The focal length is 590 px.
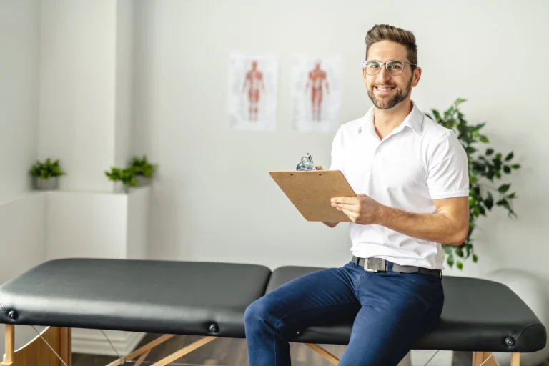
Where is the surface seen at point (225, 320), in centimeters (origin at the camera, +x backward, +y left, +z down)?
(-189, 16, 44)

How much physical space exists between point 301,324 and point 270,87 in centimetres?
191

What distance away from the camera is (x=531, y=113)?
10.9ft

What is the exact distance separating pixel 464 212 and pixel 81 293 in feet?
4.22

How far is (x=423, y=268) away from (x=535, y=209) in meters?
1.85

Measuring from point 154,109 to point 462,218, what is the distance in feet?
7.36

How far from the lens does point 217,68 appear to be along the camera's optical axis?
3461 mm

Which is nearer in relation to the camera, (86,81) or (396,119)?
(396,119)

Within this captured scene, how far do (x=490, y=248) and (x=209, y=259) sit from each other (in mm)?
1656

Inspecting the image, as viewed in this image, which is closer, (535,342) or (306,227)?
(535,342)

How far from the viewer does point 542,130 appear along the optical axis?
3.34 m

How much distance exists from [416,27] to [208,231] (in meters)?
1.70

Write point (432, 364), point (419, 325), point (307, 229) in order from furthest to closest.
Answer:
point (307, 229) > point (432, 364) > point (419, 325)

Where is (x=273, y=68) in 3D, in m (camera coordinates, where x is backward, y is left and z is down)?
(-3.42, 0.01, -0.67)

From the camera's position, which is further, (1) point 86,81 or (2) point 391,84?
(1) point 86,81

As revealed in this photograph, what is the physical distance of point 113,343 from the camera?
3158 millimetres

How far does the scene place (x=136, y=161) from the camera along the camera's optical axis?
3.50 m

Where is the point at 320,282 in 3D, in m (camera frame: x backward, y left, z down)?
(-1.91, -0.15, 0.32)

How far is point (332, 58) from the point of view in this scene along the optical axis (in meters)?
3.38

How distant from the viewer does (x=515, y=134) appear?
3352 millimetres

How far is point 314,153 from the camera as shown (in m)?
3.45

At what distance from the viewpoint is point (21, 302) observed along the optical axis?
6.52 ft

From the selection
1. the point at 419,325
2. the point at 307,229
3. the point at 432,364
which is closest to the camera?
the point at 419,325
